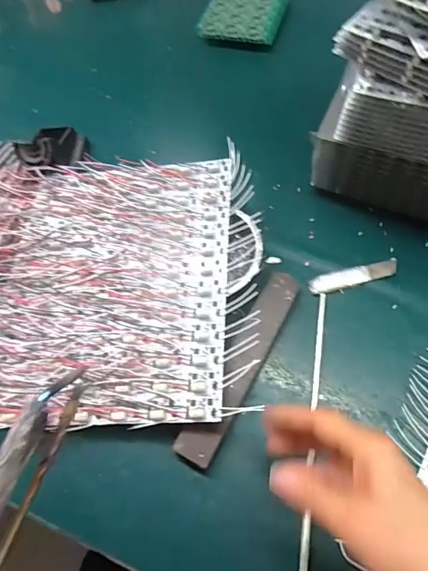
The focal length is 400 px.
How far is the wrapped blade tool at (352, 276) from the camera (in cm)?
44.2
